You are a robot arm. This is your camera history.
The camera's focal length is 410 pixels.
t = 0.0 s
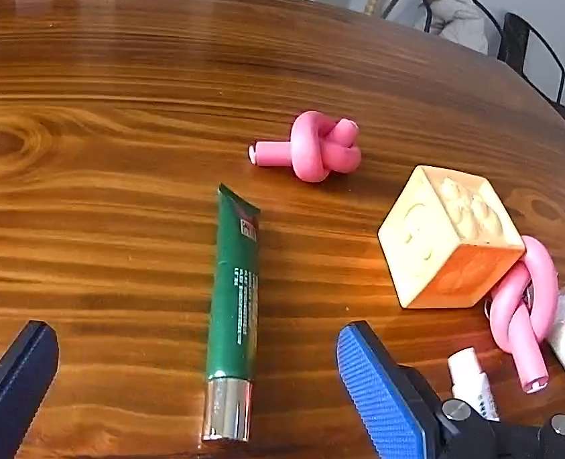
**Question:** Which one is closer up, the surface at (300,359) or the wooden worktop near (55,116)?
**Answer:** The surface at (300,359) is closer.

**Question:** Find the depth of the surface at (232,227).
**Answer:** The camera is 18.3 centimeters from the surface at (232,227).

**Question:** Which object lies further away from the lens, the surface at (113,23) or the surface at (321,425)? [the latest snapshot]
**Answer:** The more distant is the surface at (113,23).

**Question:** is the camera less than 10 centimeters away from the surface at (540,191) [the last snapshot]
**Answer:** no

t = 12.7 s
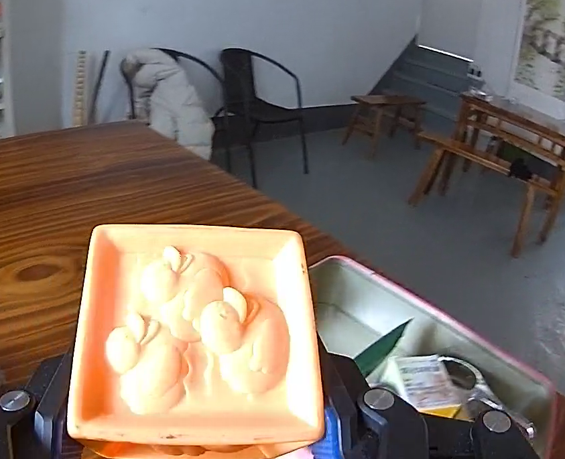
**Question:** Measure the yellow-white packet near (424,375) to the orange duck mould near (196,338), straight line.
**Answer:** That's roughly 23.1 centimeters.

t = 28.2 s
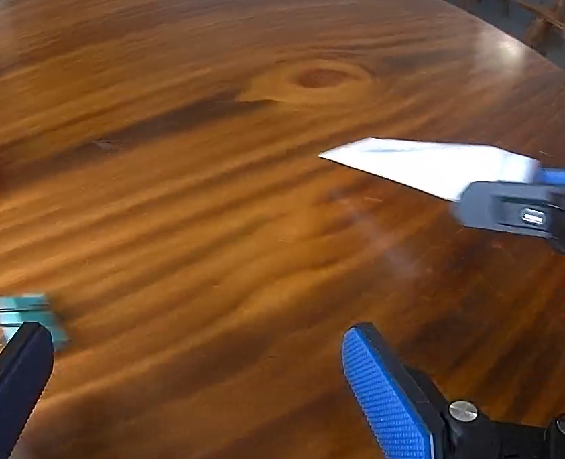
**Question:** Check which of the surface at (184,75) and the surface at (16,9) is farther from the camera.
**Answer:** It's the surface at (16,9).

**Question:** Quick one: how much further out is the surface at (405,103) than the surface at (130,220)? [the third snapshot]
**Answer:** The surface at (405,103) is 8.3 centimeters farther back.

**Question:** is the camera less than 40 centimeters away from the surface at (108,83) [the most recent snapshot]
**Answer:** yes

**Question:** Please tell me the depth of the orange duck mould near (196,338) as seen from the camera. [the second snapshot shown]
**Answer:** It's 8.5 centimeters away.

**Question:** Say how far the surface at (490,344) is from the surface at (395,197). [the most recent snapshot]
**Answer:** Just about 8.1 centimeters.

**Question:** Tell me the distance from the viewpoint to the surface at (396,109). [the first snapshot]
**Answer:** The surface at (396,109) sits about 35.9 centimeters away.

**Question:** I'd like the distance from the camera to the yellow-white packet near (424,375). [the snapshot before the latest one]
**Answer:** Looks like 26.6 centimeters.

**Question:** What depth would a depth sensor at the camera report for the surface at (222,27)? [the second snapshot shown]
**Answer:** Looks like 218.8 centimeters.

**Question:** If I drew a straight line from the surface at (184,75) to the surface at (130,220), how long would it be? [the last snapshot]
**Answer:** About 12.6 centimeters apart.

